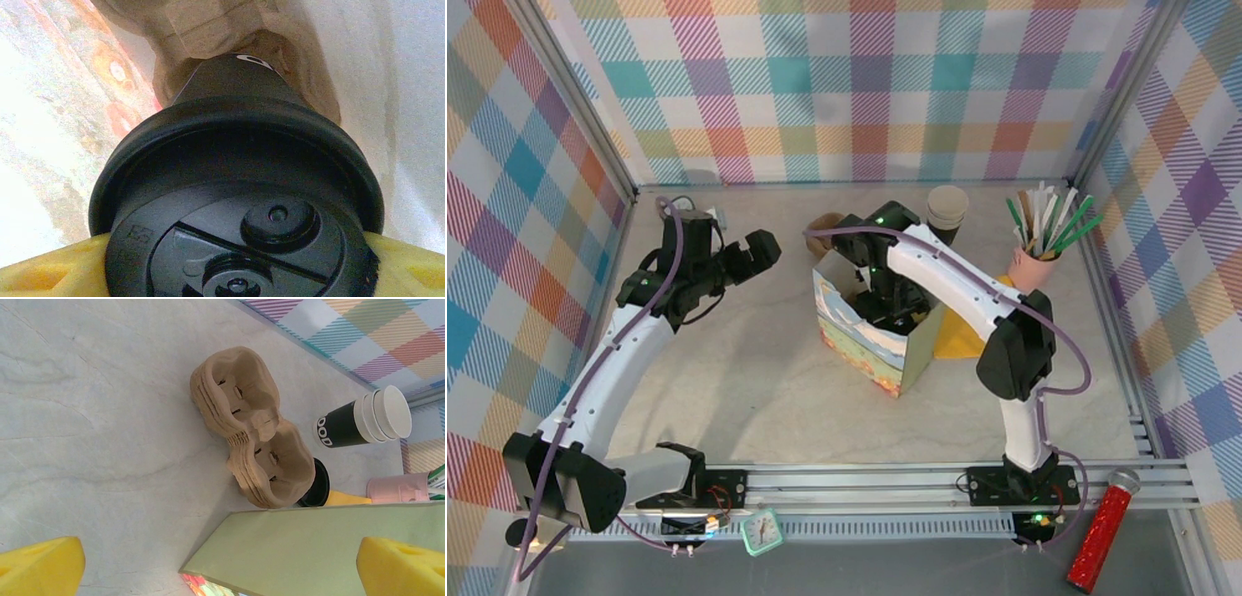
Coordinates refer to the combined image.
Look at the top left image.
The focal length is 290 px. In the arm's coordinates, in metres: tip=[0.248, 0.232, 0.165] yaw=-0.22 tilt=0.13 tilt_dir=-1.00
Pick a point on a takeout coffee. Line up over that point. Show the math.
Takeout coffee: at (235, 182)
Spot straight below the gripper: (236, 247)
Offset right in the picture ~ -0.001 m
Offset up in the picture ~ 0.031 m
Picture right, in the arm's axes = (cos(yaw), sin(yaw)) = (cos(-0.22), sin(-0.22)) = (0.976, -0.218)
Picture up, in the arm's axes = (-sin(yaw), cos(yaw)) = (0.218, 0.976)
Move = offset right * picture right + offset up * picture up = -0.001 * (0.976, -0.218) + 0.031 * (0.218, 0.976) = (0.006, 0.030) m
Goal = tip + move = (0.248, 0.232) + (0.006, 0.030) = (0.254, 0.262) m
Length of the move = sqrt(0.006**2 + 0.030**2) = 0.031 m
Lined up before the move (within 0.02 m)? 0.031 >= 0.02, so no
